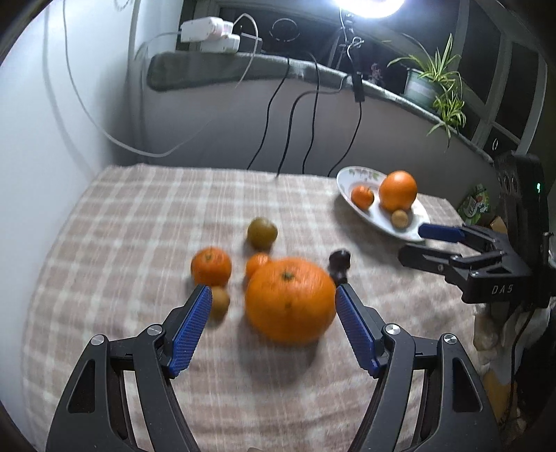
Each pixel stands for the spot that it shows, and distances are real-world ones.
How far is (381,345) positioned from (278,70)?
1.457ft

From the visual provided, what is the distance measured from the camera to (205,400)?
4.58 inches

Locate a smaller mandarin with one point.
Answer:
[256,264]

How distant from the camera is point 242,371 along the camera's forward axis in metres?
0.140

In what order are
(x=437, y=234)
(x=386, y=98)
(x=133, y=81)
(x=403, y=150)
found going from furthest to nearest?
1. (x=403, y=150)
2. (x=386, y=98)
3. (x=133, y=81)
4. (x=437, y=234)

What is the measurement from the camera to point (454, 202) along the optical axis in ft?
2.159

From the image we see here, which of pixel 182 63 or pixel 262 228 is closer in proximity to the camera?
pixel 262 228

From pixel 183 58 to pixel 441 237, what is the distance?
20.30 inches

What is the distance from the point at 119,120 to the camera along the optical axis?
0.308 m

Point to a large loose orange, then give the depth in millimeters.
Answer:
(290, 299), 138 millimeters

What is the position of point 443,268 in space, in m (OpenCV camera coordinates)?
(0.120, 0.027, 0.115)

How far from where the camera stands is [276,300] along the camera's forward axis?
13.9 centimetres

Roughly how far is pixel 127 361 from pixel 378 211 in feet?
1.193

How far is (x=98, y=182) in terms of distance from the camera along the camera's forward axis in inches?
10.10

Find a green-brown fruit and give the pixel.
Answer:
(261, 233)

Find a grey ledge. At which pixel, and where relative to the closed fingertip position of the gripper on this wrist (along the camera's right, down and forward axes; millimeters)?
[240, 68], offset (-64, -347, 191)

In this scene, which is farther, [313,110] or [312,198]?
[313,110]

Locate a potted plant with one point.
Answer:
(431,83)

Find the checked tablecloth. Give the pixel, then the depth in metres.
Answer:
(139, 216), 0.232 metres

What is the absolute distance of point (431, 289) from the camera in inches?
9.05

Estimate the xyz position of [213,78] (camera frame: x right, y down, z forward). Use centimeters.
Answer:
(-11.8, -29.8, 32.6)

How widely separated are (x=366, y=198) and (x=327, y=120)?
23.9 cm

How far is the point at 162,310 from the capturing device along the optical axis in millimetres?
162
